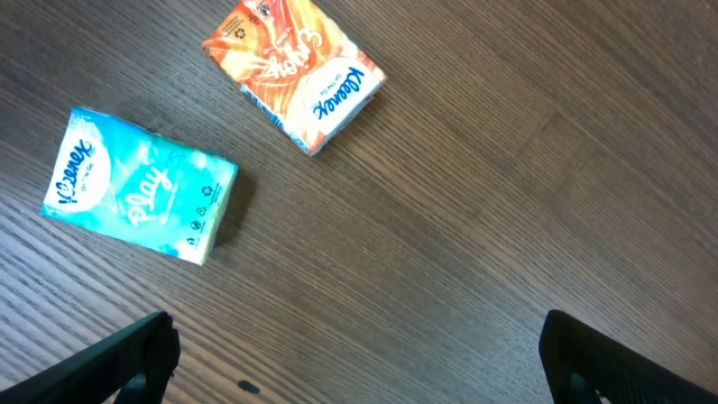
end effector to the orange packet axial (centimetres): 10.5
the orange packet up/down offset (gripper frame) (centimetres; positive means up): +5.0
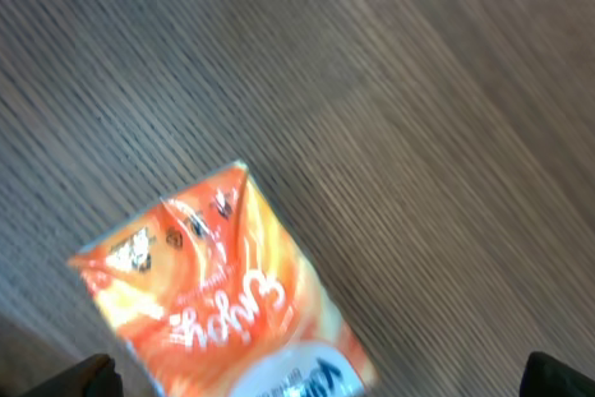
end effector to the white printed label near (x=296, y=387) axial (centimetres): 0.7
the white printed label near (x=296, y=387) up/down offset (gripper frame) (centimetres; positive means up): -1.1
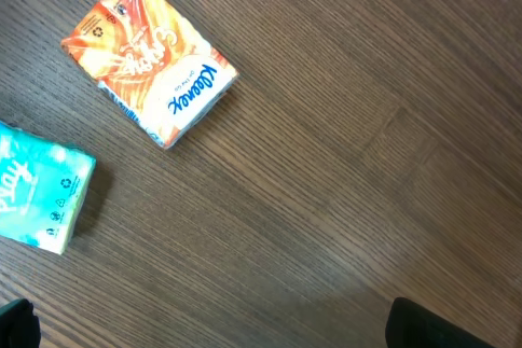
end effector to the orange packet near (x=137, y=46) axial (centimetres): 10.9
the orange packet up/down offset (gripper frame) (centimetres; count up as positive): +6.2
